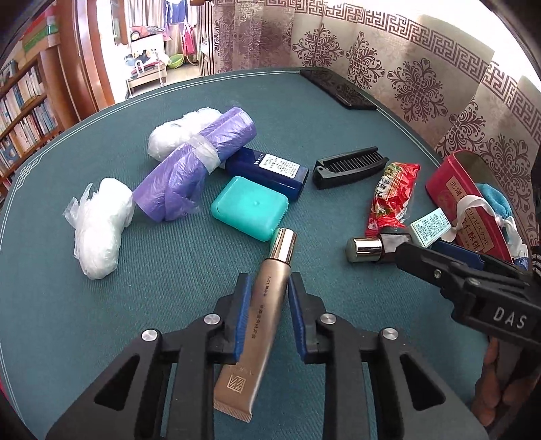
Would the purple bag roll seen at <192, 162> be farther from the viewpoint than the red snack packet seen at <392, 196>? nope
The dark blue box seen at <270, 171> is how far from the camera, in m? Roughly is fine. 0.16m
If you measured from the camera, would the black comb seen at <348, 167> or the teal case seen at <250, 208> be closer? the teal case
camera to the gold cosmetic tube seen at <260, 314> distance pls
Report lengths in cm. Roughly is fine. 11cm
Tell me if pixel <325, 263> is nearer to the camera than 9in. yep
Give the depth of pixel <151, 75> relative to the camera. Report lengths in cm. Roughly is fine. 208cm
